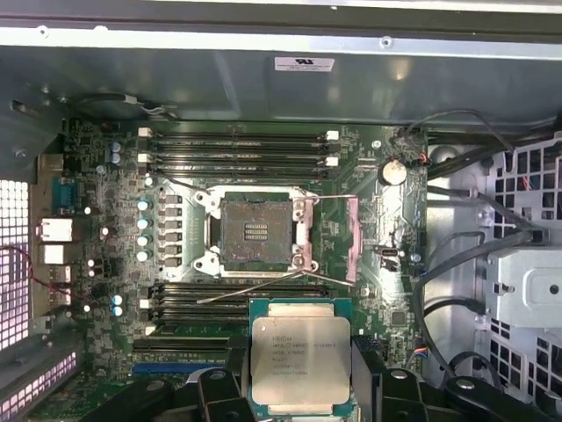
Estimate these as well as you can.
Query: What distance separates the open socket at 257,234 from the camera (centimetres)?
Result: Around 29.0 cm.
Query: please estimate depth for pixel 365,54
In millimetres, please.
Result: Close to 145 mm.
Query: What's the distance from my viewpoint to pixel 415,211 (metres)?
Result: Somewhere near 0.296 m.
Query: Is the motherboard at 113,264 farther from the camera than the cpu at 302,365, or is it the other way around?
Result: The motherboard is the farther one.
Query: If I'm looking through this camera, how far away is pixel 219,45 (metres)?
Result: Close to 0.141 m.
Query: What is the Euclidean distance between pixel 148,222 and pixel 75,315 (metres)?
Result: About 0.100 m.
